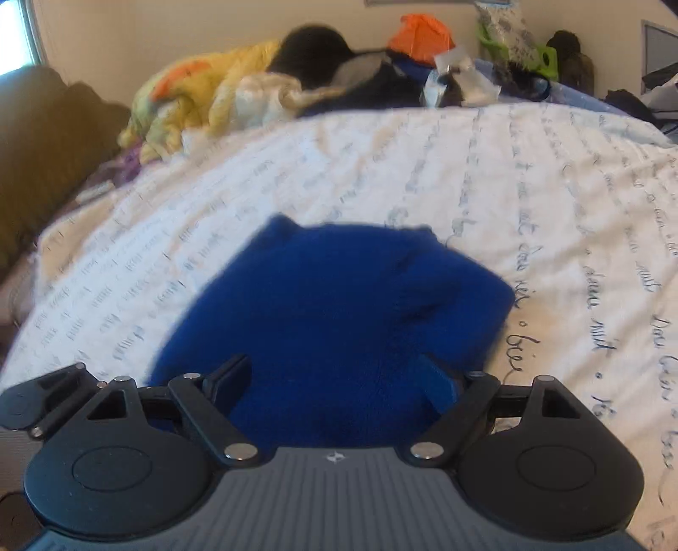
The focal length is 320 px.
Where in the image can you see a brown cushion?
[43,161]

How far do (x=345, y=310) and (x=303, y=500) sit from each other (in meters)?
0.161

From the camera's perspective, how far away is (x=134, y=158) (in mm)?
818

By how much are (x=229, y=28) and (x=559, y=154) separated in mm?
2108

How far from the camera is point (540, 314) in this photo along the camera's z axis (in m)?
0.195

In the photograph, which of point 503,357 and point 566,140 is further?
point 566,140

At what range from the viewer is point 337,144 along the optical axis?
1.636ft

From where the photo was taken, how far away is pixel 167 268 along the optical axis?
347 millimetres

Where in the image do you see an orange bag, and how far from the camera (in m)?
(419, 36), 1.058 m

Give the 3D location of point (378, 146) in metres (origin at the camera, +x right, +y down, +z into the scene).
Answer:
(0.064, -0.210, 0.454)

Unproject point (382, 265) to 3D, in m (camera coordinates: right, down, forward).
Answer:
(0.033, -0.012, 0.225)

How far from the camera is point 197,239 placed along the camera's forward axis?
377 millimetres

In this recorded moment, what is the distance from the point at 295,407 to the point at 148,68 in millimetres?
2433

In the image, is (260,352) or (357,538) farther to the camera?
(260,352)

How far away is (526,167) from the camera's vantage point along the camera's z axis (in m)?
0.336

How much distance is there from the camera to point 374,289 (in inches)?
8.32

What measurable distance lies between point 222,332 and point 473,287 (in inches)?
6.85

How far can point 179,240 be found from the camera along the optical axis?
1.281 feet

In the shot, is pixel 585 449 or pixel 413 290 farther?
pixel 413 290
